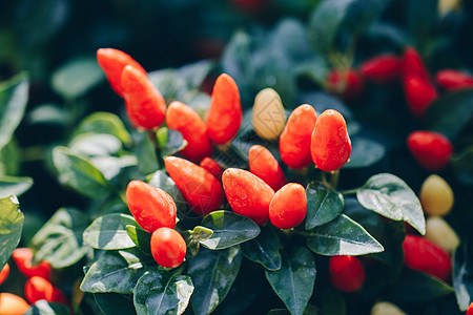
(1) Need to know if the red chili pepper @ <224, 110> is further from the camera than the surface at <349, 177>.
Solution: No
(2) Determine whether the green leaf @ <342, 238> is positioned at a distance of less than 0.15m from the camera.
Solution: No
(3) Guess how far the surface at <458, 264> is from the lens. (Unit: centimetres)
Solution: 26.2
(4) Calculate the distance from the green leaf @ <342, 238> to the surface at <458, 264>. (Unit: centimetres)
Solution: 6.2
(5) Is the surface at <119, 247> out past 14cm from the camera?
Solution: Yes
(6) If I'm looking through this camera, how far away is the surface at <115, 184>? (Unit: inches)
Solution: 10.6
